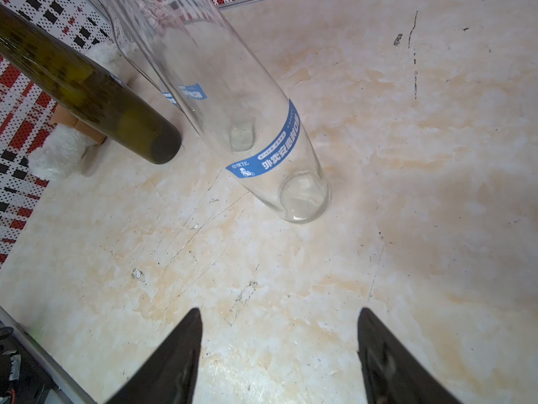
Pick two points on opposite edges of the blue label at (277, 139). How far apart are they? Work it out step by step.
True span ~ 6.3 cm
Endpoints: (241, 177), (299, 117)
Span in the image = sqrt((299 - 241)**2 + (177 - 117)**2) = 83 px
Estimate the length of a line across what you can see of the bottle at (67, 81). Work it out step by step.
True span ~ 6.2 cm
Endpoints: (55, 99), (85, 57)
Span in the image = sqrt((85 - 55)**2 + (99 - 57)**2) = 52 px
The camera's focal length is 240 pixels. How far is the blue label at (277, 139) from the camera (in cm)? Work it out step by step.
Depth = focal length * true span / span in the image = 240 * 6.3 / 83 = 18.2 cm
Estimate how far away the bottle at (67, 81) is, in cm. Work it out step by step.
Depth = focal length * true span / span in the image = 240 * 6.2 / 52 = 28.6 cm
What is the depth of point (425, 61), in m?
0.312
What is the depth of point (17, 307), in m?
0.461
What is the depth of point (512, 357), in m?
0.193
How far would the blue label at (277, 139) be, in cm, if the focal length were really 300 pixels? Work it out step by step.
Depth = focal length * true span / span in the image = 300 * 6.3 / 83 = 22.8 cm
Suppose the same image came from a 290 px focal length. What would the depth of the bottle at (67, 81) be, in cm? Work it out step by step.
Depth = focal length * true span / span in the image = 290 * 6.2 / 52 = 34.6 cm
